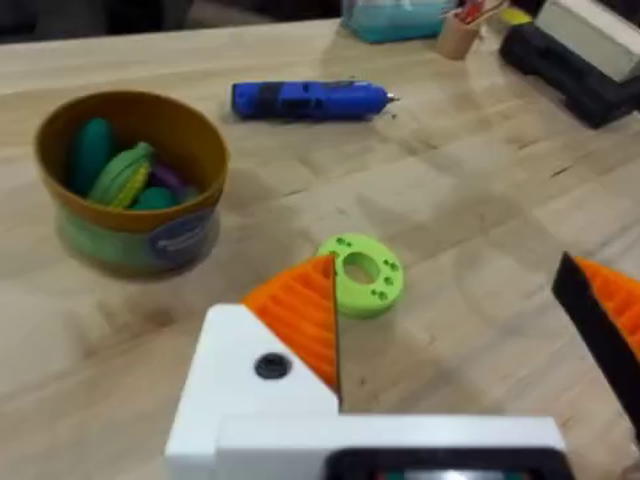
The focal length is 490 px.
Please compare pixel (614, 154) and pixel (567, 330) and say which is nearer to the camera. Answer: pixel (567, 330)
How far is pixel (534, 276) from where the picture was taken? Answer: approx. 537 mm
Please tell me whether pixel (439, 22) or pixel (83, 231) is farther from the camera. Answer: pixel (439, 22)
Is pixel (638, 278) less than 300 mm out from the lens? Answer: no
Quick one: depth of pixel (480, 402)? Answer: approx. 425 mm
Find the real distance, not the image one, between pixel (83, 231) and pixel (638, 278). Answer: approx. 605 mm
